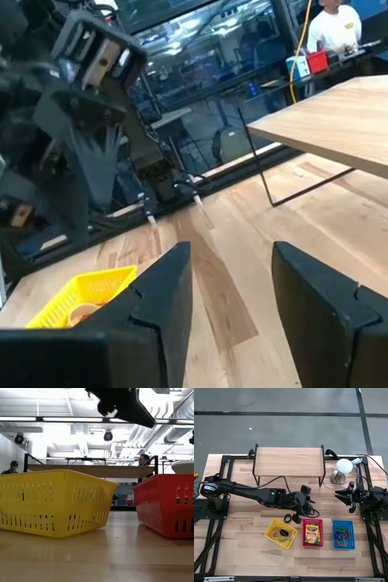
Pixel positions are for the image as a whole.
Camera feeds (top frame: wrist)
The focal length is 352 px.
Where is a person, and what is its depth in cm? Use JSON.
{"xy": [335, 25], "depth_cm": 231.7}
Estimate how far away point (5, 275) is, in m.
0.747
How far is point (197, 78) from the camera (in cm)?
345.9
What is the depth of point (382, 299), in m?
0.069
